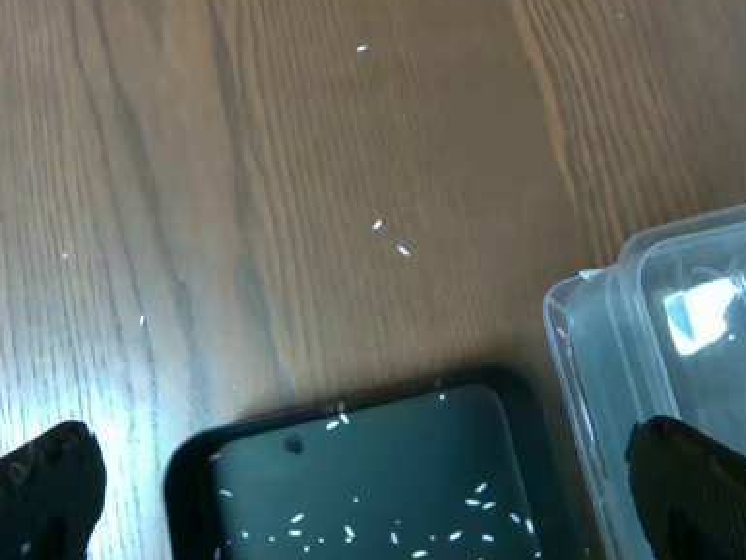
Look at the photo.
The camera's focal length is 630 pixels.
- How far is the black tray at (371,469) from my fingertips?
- 253 mm
